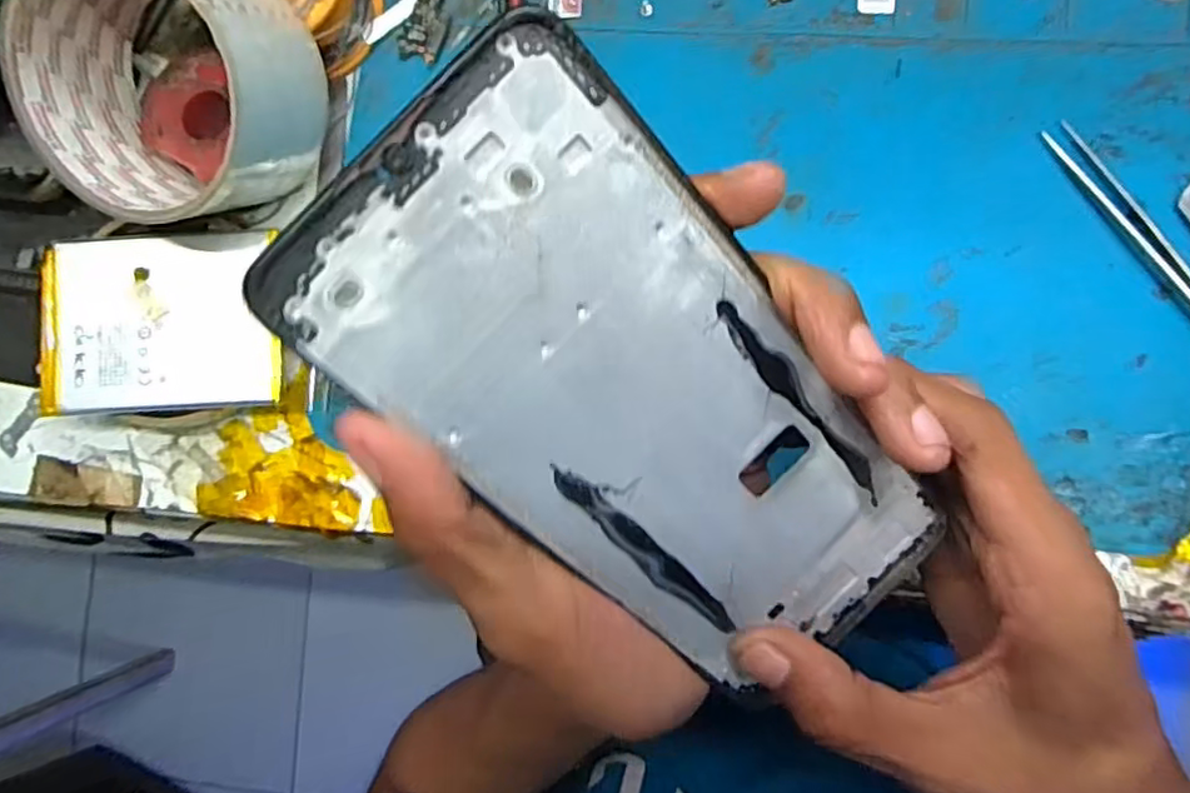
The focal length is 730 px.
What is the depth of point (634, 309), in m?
0.152
